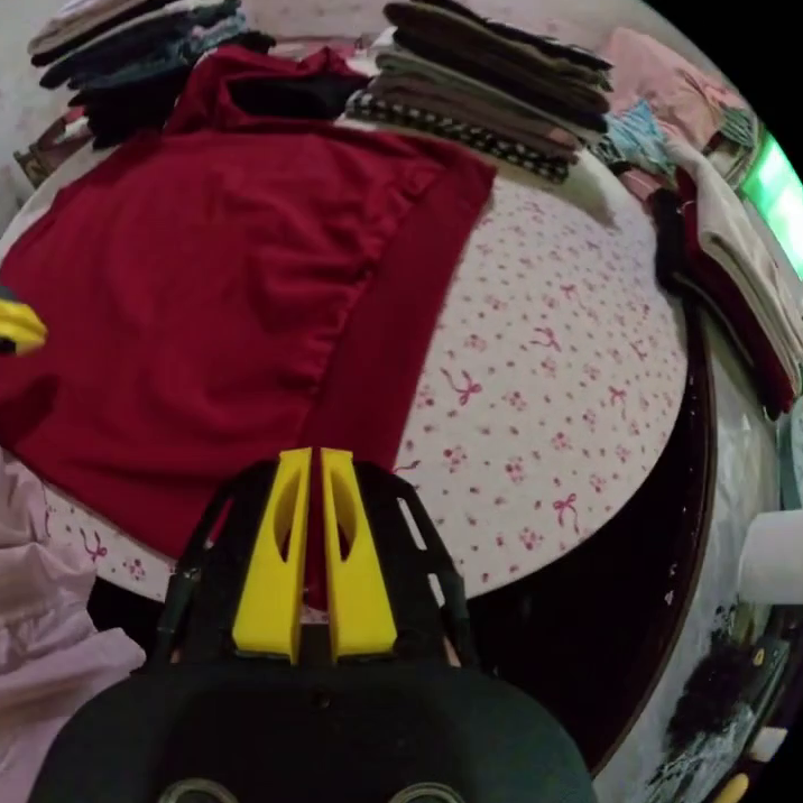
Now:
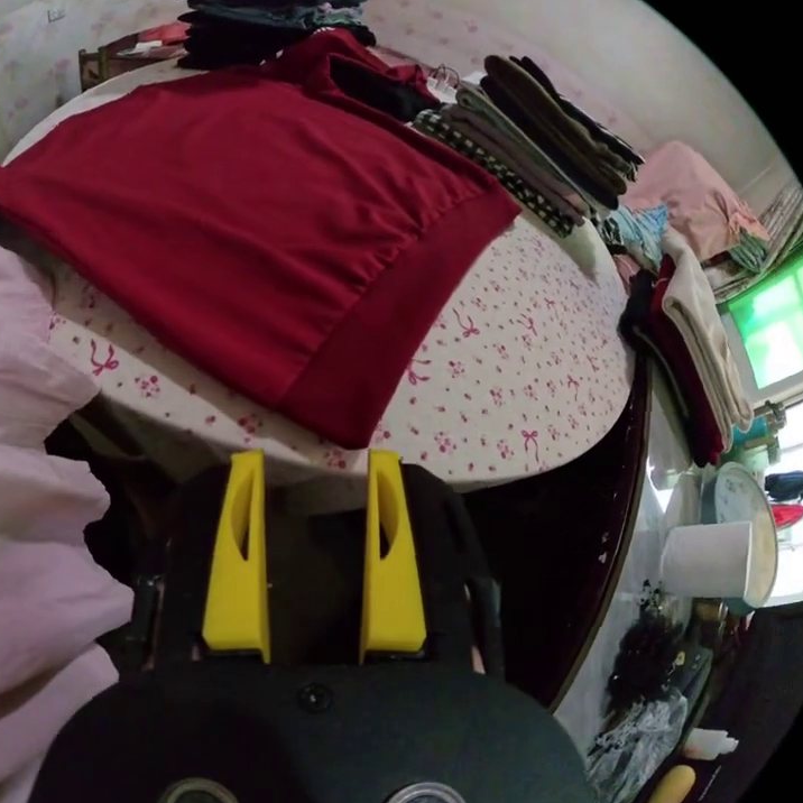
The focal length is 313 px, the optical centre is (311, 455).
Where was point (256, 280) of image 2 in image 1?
[197, 431]
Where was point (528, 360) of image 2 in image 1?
[554, 395]
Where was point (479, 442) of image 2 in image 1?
[494, 543]
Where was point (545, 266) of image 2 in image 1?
[552, 236]
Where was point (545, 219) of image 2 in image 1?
[533, 169]
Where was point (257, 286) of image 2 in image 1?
[199, 438]
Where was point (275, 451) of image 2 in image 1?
hidden
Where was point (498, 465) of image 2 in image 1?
[522, 561]
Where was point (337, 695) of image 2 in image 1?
on the gripper
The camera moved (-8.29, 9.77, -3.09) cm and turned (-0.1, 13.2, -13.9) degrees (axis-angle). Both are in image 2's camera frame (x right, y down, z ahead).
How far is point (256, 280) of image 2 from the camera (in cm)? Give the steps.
In image 1: (197, 431)
Lens distortion: too large to triangulate
Estimated depth ≈ 23.2 cm
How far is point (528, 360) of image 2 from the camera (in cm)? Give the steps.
In image 1: (554, 395)
Lens distortion: too large to triangulate
Estimated depth ≈ 29.0 cm
